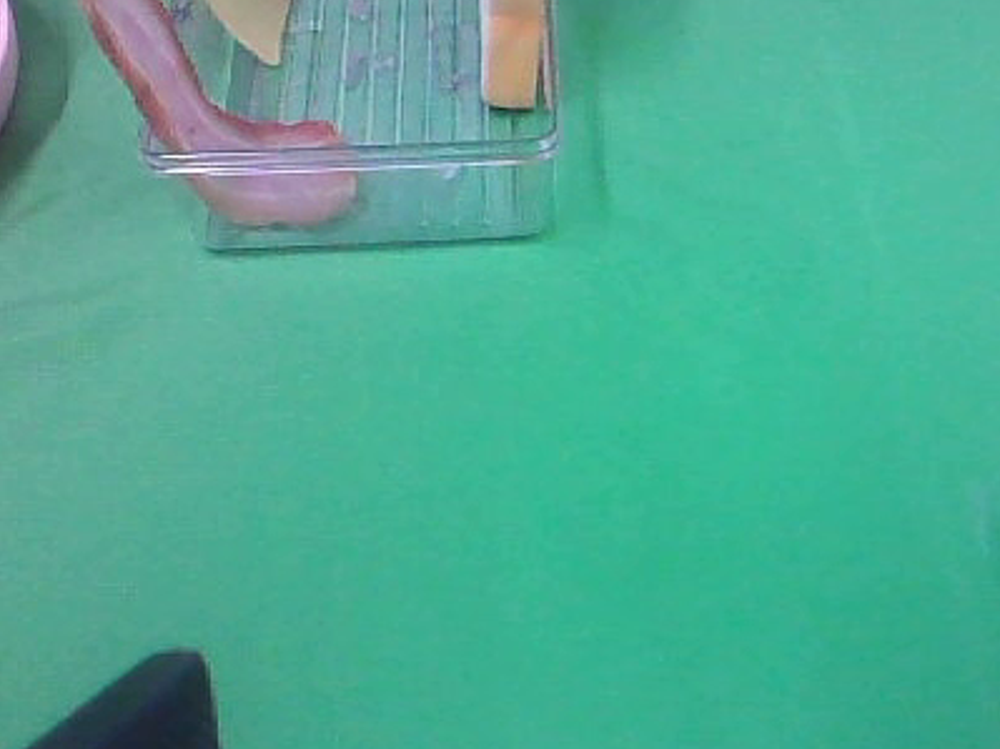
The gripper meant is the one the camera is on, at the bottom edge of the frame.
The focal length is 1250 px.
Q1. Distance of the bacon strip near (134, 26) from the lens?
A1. 39.1 centimeters

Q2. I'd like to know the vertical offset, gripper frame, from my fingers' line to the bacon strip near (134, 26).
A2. 4.0 centimeters up

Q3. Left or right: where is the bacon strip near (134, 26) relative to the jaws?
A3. Left

